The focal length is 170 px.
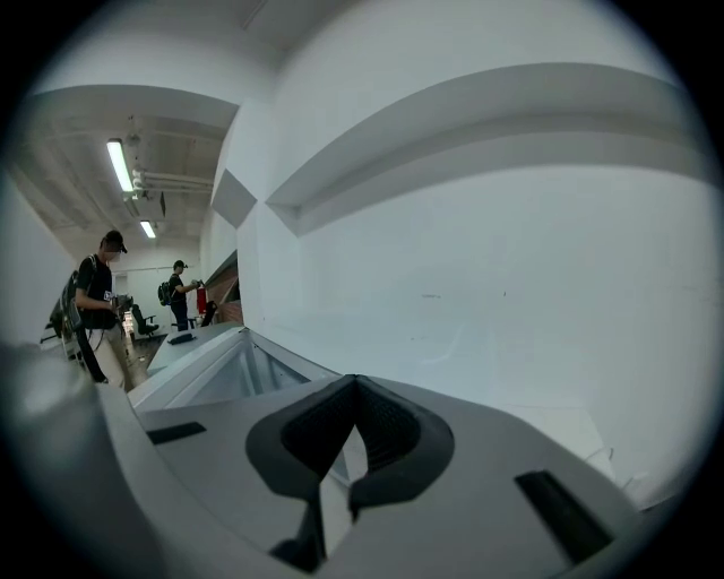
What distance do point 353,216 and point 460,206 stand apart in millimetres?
336

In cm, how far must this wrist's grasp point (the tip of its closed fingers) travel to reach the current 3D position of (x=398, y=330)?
40.6

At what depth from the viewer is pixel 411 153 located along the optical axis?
400 mm

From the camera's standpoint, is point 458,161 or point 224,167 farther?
point 224,167

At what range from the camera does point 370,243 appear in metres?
0.522

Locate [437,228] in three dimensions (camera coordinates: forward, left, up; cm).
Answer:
(39.5, -19.5, 15.6)

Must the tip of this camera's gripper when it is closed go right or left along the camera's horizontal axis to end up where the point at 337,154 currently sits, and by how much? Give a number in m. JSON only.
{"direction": "left", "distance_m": 0.059}

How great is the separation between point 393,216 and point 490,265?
0.287 m

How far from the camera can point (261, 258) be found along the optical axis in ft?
2.102

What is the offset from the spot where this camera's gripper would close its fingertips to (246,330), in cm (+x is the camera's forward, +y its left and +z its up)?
(22.9, 24.8, -3.7)

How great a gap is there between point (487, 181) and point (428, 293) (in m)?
0.314

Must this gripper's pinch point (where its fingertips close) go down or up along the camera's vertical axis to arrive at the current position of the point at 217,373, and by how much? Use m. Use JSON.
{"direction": "down", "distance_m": 0.125}

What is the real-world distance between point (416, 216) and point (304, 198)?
512mm

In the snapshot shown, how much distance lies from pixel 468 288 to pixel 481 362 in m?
0.186

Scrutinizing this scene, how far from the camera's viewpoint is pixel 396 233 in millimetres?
464

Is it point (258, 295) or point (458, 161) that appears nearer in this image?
point (458, 161)

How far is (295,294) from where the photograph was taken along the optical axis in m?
0.754

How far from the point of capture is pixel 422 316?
441 mm

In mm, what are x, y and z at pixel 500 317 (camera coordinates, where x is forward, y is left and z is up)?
(321, -320, -61)

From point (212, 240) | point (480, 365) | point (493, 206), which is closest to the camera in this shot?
point (493, 206)

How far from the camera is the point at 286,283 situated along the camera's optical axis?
2.370 ft

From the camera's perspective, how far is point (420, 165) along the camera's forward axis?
0.393m

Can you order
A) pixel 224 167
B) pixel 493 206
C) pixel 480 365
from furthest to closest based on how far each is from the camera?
pixel 224 167 → pixel 480 365 → pixel 493 206

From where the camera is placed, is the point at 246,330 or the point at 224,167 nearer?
the point at 246,330

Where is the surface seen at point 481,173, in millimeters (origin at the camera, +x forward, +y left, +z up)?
(307, -288, 279)

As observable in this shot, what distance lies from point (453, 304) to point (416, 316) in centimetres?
10.2

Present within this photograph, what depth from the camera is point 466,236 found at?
35.4 centimetres
